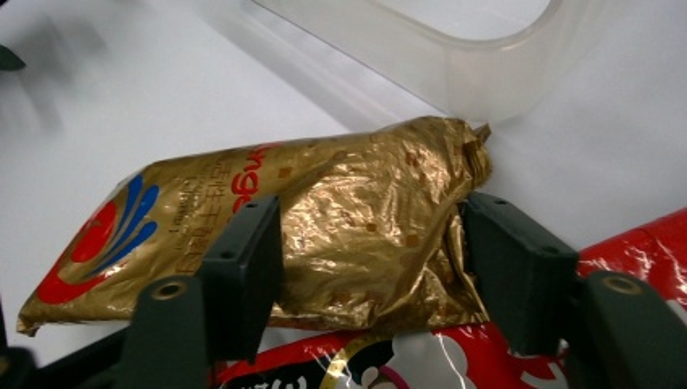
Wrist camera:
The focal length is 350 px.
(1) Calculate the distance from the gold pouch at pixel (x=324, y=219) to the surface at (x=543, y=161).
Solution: around 8.8 cm
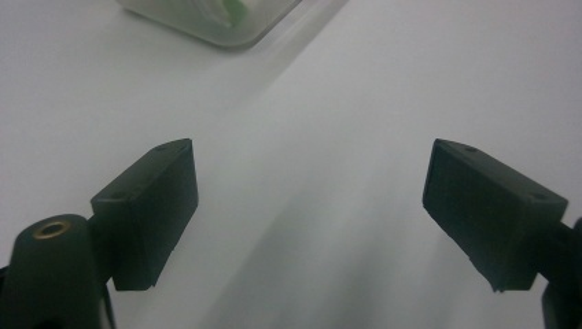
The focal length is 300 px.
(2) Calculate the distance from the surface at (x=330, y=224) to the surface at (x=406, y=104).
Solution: around 8.6 cm
